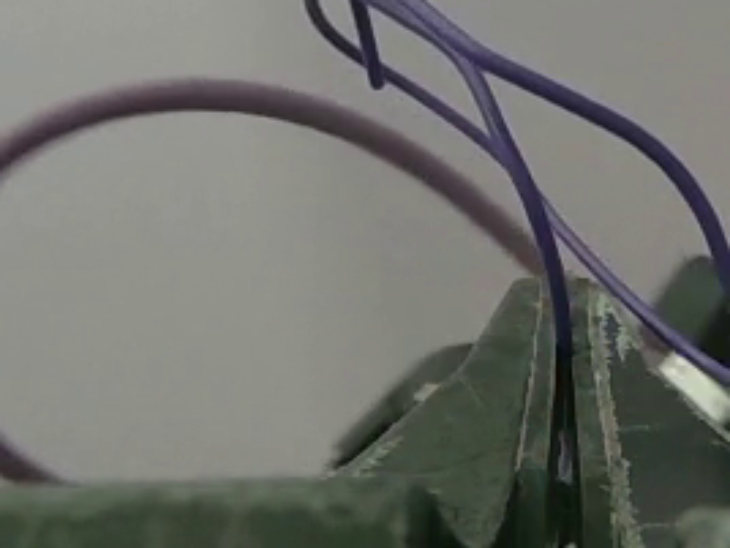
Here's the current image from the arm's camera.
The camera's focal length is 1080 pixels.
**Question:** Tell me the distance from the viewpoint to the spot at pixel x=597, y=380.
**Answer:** 10.2 cm

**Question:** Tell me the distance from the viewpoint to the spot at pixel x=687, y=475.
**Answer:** 7.9 cm

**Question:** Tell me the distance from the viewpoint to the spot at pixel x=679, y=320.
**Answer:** 34.5 cm

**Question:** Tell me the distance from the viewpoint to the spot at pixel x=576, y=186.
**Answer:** 74.4 cm

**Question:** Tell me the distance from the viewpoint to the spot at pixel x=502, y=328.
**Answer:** 12.2 cm

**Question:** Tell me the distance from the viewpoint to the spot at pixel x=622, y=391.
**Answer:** 9.9 cm

